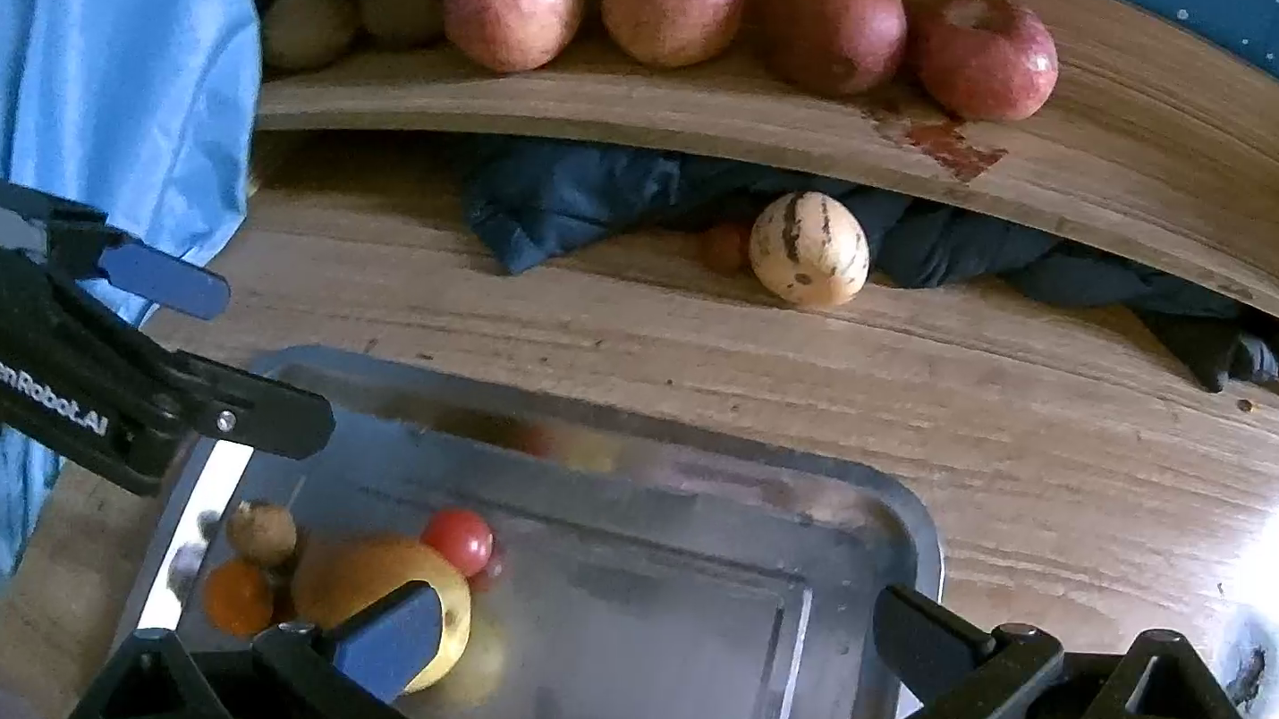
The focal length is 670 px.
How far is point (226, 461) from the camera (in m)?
0.25
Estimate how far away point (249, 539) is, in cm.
21.7
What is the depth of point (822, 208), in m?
0.26
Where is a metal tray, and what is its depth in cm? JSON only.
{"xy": [910, 529], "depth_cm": 22.5}
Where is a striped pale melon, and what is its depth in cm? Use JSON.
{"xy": [808, 249], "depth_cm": 25.5}
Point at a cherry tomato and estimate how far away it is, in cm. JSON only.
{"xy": [460, 540], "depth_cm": 22.2}
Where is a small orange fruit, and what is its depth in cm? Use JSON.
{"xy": [239, 598], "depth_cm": 20.6}
